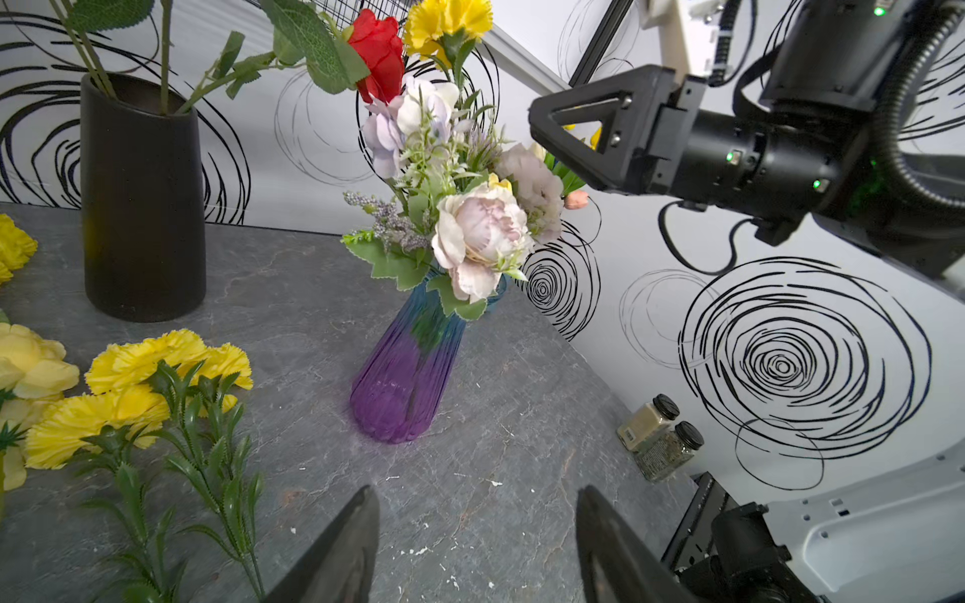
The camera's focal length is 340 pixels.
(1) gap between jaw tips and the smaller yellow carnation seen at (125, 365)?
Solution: 12.0 inches
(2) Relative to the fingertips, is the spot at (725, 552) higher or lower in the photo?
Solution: lower
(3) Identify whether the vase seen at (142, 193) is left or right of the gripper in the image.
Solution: left
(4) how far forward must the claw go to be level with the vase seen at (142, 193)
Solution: 9.7 inches
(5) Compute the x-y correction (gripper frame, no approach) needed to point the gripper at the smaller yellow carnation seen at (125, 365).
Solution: left: 10.3 inches, then down: 2.5 inches
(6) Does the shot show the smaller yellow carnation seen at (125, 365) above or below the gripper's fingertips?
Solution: above
